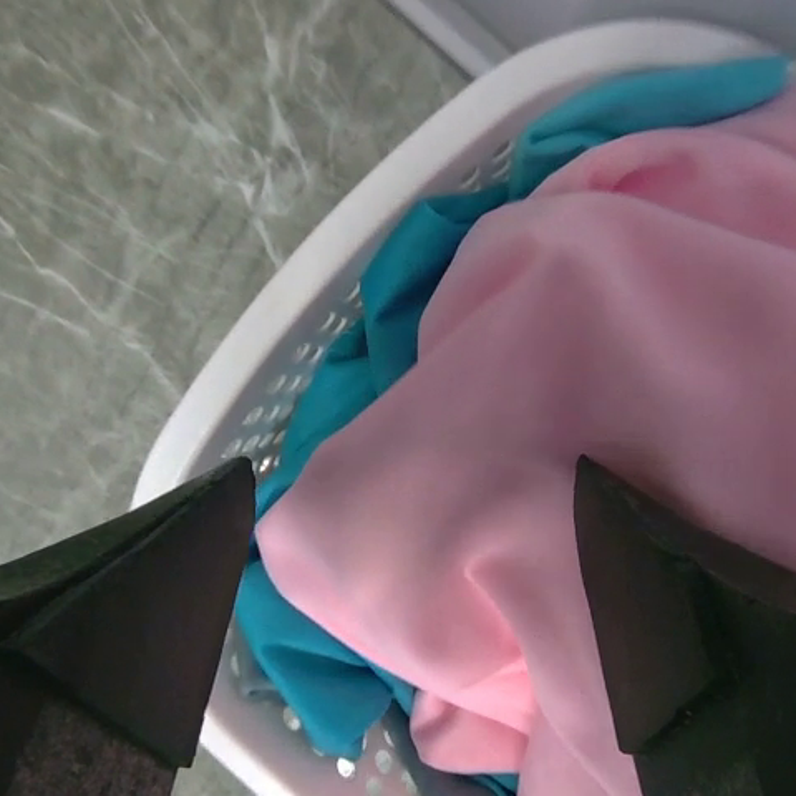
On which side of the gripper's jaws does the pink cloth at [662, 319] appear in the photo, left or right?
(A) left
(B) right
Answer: (B)
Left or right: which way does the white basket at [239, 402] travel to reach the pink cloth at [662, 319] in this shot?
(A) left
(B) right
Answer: (B)
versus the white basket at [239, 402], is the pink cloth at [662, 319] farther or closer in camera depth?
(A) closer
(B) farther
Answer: (A)
